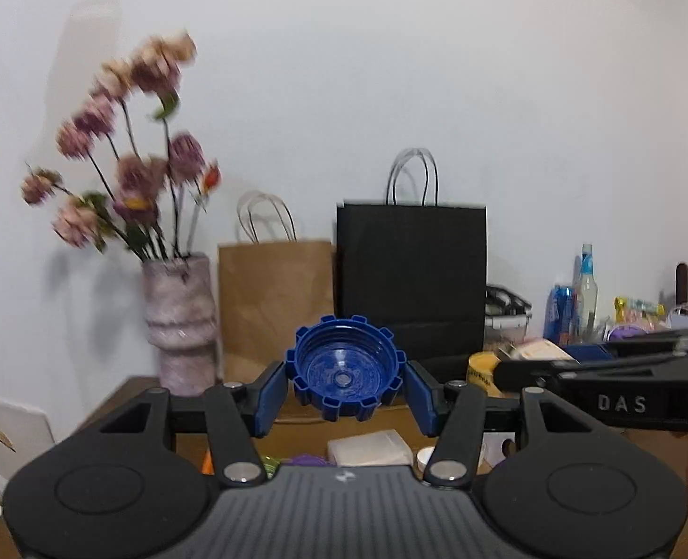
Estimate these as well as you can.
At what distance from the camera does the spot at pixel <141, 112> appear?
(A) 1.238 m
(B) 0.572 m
B
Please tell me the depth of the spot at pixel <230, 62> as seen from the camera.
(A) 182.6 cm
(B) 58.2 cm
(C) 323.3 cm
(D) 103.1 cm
B
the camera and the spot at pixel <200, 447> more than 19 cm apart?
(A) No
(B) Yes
B
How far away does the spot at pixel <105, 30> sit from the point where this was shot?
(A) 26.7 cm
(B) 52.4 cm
B
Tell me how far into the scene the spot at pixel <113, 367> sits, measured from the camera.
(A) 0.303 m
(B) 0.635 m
B
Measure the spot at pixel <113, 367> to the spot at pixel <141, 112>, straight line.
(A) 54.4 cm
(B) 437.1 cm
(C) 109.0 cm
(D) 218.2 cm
A
